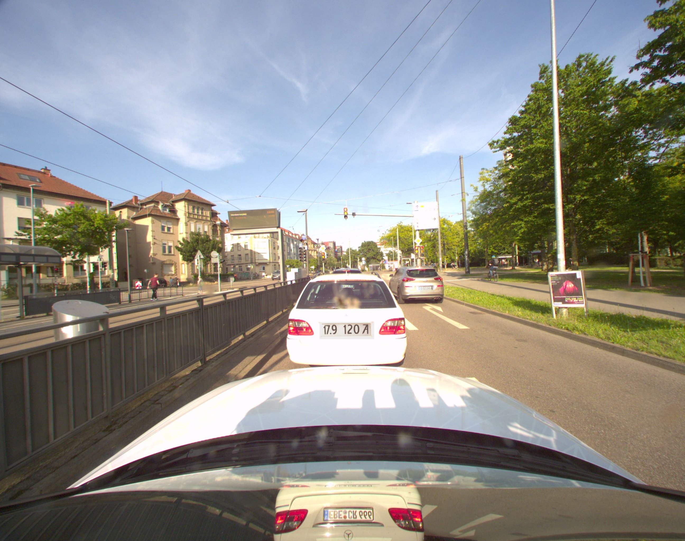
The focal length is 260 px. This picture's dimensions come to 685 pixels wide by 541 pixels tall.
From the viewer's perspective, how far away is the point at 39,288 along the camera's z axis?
28409mm

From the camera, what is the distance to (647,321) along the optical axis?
5.32 metres

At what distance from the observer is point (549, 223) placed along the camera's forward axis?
663 inches

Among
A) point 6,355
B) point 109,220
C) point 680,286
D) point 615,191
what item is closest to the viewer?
point 6,355

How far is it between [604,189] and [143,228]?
58096mm

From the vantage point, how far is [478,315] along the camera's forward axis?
8229 mm

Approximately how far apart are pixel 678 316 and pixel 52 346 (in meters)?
14.7

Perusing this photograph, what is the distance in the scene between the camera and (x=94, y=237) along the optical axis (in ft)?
96.0

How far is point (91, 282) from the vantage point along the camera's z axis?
97.3 feet

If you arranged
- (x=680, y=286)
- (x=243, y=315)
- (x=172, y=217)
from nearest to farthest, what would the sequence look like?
(x=243, y=315) < (x=680, y=286) < (x=172, y=217)

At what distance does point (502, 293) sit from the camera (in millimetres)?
11445

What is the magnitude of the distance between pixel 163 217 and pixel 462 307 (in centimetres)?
5282

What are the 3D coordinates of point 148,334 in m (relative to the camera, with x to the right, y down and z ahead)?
(-2.15, 0.69, 2.77)

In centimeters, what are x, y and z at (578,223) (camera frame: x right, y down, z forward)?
(1359, -265, 1503)

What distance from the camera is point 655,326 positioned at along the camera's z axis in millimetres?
4998

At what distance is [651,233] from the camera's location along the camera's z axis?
1218cm

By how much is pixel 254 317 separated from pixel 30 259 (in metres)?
10.9

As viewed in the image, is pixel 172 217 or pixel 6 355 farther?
pixel 172 217

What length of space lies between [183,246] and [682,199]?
5078 centimetres

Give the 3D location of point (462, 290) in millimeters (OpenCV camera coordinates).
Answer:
(6175, 1160, 13757)

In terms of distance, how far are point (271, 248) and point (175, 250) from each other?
3719 cm

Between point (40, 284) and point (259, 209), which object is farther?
point (40, 284)

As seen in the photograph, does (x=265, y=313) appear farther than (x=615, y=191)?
No
